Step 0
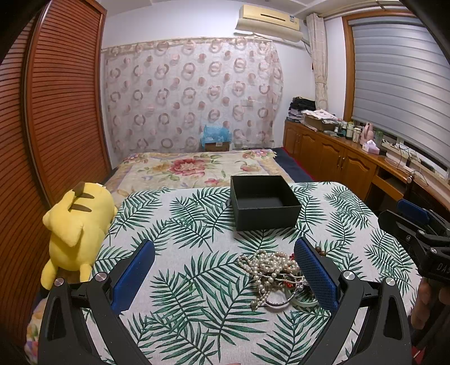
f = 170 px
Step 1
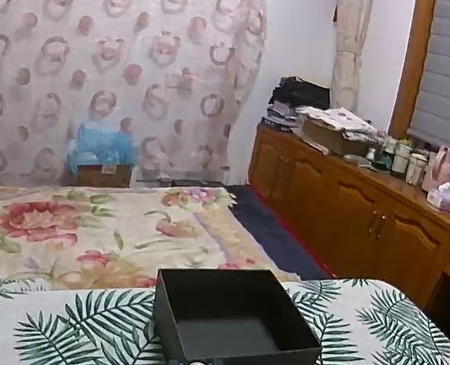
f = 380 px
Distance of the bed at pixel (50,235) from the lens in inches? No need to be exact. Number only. 42
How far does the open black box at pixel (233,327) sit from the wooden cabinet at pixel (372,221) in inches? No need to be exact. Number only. 55
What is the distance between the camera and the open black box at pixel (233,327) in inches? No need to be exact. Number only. 15
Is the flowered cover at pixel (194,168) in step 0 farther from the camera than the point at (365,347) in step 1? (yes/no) yes
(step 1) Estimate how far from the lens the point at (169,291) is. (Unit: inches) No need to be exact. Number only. 15
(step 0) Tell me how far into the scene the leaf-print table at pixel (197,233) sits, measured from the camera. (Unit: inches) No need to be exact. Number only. 13
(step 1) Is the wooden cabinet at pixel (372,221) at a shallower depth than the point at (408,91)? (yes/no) yes
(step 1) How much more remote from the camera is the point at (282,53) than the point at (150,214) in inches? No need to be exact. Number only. 42
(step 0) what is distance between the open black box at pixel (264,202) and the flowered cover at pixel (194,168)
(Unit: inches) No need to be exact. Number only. 36
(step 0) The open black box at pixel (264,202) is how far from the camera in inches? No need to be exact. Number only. 16
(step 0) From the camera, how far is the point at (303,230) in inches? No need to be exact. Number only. 13
